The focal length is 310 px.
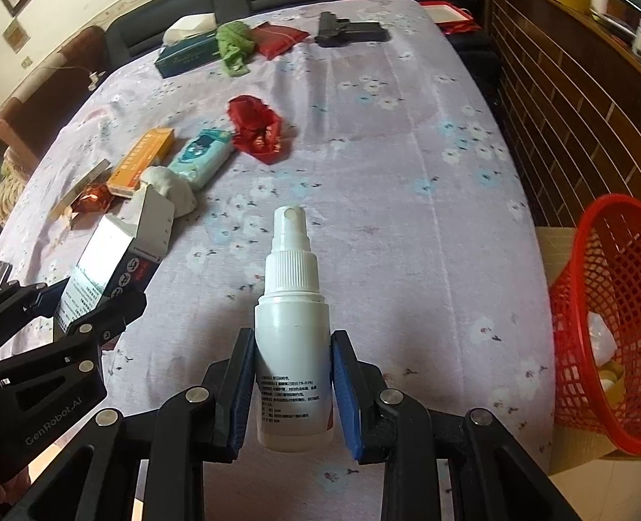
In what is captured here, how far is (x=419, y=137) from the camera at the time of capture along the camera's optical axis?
10.39 inches

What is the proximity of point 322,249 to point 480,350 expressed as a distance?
0.447 feet

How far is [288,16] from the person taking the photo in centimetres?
50.3

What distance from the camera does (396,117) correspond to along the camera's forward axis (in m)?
0.285

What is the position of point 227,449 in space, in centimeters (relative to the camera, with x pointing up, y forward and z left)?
(-4.7, 6.3, 2.2)

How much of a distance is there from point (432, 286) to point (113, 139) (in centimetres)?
51.9

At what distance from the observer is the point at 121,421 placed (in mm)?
60

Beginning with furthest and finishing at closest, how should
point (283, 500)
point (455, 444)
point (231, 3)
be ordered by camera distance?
point (231, 3), point (283, 500), point (455, 444)

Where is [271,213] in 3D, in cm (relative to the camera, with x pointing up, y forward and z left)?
(4.0, 25.5, 4.1)

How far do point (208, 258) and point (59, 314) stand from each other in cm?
13.7

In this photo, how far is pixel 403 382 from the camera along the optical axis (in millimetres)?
175

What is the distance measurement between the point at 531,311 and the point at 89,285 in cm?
28.0

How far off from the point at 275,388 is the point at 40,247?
1.472ft

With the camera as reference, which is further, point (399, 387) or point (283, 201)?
point (283, 201)

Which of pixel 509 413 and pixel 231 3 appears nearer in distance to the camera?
pixel 509 413

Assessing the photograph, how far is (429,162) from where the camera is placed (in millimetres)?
248

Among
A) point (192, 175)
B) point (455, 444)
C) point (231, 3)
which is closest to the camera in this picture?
point (455, 444)

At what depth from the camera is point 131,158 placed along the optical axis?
30.1 cm

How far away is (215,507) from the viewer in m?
0.148

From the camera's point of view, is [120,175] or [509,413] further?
[120,175]

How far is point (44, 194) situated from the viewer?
38.6cm

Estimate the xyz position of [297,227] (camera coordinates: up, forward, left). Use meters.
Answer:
(0.013, 0.122, 0.009)

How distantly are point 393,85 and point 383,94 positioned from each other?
23 mm
